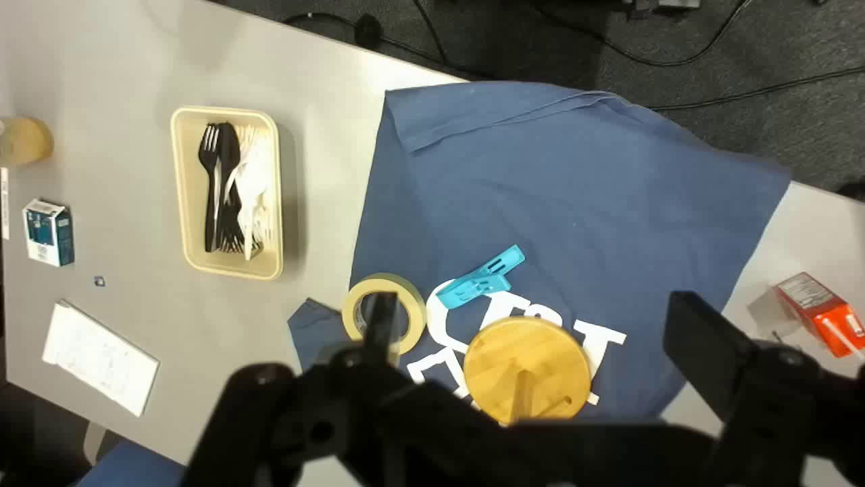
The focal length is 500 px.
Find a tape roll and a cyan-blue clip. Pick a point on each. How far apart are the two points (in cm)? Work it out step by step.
Tape roll: at (384, 314), depth ≈ 13.8 cm
Cyan-blue clip: at (478, 279), depth ≈ 61.8 cm
Gap in the image plane ≈ 7.3 cm
Depth gap = 61.8 - 13.8 = 48.0 cm
Total distance = √(gap in the image plane² + depth gap²) = √(7.3² + 48.0²) = 48.6 cm
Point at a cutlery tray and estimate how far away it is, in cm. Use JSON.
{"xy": [227, 263], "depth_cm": 70.3}
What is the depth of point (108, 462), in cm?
104.7
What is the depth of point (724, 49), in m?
1.14
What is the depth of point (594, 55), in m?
1.21
